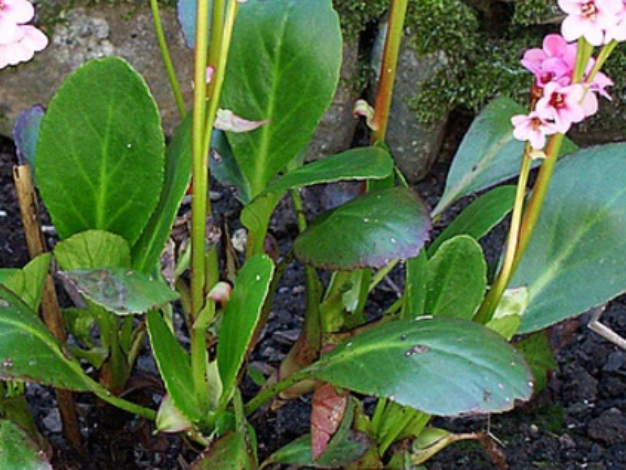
Quick one: depth of the dry stick located at <48, 300> (inches)? Answer in a sentence.

It's about 33.4 inches away.

What's the camera's distance to point <586, 436> (inches)? Tell me briefly.

Estimated at 37.7 inches.

Hey, which is nearer the camera, point <591, 172> or point <600, 20>? Tell me briefly.

Closer: point <600, 20>

Is point <579, 381> out past 63 inches from the camera? True or false?

false

